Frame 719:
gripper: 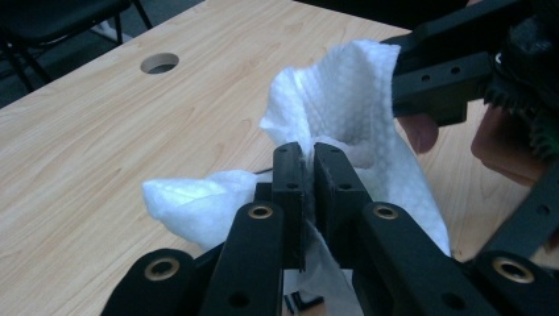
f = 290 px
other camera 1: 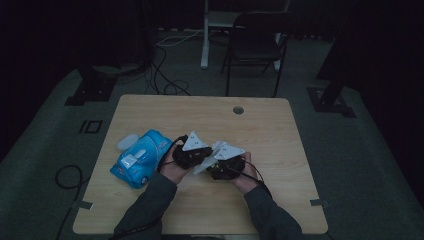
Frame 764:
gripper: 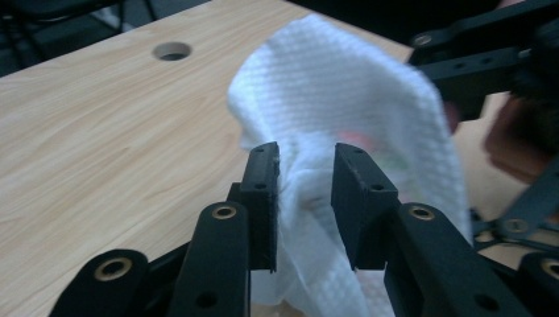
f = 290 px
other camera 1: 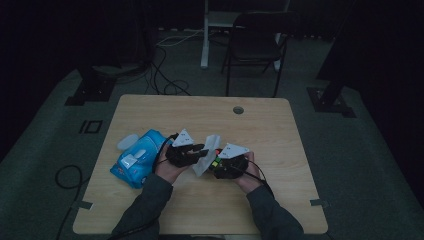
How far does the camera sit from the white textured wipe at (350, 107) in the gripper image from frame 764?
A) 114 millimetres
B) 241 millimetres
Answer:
A
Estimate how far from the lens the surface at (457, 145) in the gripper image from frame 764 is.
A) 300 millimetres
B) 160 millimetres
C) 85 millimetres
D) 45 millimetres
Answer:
A
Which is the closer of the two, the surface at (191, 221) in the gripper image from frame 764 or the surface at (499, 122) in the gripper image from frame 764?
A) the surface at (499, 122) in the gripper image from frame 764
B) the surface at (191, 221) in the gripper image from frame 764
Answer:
A
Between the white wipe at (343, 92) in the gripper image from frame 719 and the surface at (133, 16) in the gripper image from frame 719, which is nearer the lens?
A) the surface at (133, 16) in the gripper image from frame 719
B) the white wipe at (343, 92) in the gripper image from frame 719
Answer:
B
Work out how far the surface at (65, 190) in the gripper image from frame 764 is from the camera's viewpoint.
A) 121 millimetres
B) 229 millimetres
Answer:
B
